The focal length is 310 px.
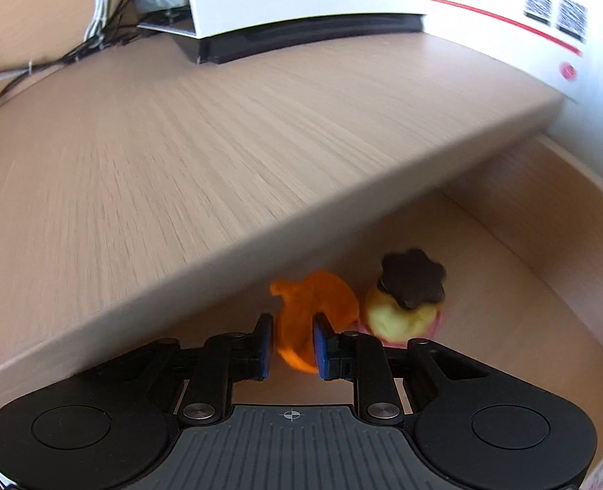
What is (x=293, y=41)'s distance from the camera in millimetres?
171

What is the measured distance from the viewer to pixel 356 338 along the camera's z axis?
9.9cm

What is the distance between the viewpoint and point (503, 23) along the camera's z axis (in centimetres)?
12.7

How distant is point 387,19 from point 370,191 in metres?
0.20

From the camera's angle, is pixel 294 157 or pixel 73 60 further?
pixel 73 60

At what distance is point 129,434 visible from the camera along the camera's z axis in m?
0.05

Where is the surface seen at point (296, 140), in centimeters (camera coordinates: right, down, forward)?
(-0.1, -3.1, 9.1)

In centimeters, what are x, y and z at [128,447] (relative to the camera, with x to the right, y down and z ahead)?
(-3.4, 4.0, 4.5)

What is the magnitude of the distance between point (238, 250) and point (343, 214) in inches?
1.14

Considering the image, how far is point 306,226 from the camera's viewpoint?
7.5cm

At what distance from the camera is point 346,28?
0.18 m

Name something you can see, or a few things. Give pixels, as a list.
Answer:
- yellow pudding toy (407,307)

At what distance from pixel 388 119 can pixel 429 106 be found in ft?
0.08

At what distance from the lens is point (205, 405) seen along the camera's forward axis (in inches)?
2.50

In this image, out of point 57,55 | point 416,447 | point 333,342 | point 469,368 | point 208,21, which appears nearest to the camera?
point 416,447

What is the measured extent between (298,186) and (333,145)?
2.2cm

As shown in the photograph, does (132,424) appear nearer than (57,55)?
Yes

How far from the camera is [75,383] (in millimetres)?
59
